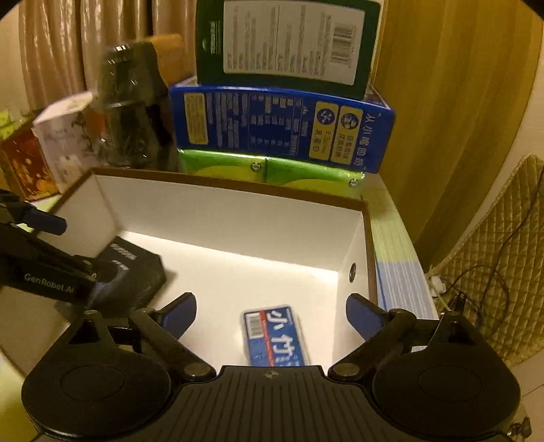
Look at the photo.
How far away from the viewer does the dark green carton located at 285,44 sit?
22.0 cm
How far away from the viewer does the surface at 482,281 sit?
52.7 cm
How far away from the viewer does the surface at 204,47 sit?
23.1 cm
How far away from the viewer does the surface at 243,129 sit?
30.1 cm
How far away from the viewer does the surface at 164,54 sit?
26.3 cm
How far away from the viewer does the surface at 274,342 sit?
22.5 cm
